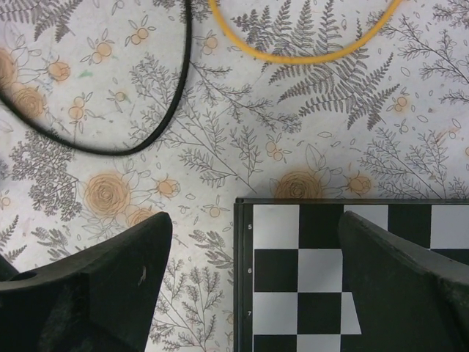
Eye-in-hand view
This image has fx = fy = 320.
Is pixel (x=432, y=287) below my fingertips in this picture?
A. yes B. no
A.
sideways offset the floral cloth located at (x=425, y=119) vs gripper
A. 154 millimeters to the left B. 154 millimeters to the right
B.
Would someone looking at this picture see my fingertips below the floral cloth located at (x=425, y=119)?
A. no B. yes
B.
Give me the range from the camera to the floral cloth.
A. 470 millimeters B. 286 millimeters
B.
